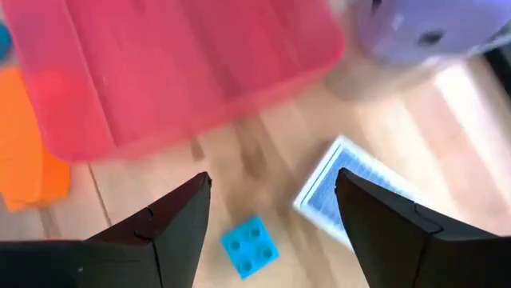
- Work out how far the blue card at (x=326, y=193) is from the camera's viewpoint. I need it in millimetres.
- 192 millimetres
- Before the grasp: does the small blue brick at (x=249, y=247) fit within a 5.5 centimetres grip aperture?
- Yes
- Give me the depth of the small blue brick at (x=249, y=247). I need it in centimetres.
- 18.0 centimetres
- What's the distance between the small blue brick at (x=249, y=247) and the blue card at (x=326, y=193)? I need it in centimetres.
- 6.8 centimetres
